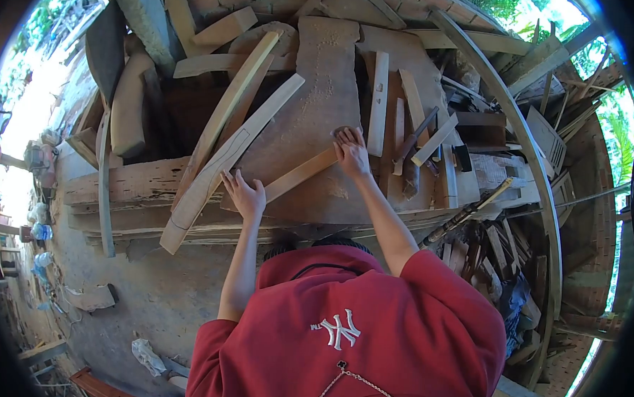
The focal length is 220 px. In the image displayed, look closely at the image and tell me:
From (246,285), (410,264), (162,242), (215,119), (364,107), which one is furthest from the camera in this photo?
(364,107)

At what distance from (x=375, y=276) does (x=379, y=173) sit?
1.384ft

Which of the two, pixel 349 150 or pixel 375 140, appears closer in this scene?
pixel 349 150

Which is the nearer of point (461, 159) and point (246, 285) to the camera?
point (246, 285)

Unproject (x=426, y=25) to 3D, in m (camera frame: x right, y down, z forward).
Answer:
(0.598, -0.938, 0.799)

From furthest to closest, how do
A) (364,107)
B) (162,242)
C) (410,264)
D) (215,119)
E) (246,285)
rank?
(364,107) > (215,119) > (162,242) > (246,285) > (410,264)

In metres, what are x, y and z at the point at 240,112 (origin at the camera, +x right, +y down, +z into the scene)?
(-0.252, -0.283, 0.653)

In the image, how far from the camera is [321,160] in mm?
612

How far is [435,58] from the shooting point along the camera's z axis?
2.960ft

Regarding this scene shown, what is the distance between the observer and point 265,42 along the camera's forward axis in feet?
2.09

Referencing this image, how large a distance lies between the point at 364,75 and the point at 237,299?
80.6 cm

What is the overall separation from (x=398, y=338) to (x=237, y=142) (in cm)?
60.2

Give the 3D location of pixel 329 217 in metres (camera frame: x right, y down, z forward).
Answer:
(0.033, 0.053, 0.601)

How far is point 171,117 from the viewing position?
89.5cm

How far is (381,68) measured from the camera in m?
0.70

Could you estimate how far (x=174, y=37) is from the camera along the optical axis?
25.93 inches

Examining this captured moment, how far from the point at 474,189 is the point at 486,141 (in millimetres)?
970

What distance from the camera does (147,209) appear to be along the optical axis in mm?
680

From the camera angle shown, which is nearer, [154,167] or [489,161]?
[154,167]

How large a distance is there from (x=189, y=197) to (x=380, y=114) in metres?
0.65

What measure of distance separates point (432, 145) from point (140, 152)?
3.885 feet

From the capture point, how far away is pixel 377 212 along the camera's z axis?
1.592 ft

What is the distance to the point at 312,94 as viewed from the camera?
26.01 inches
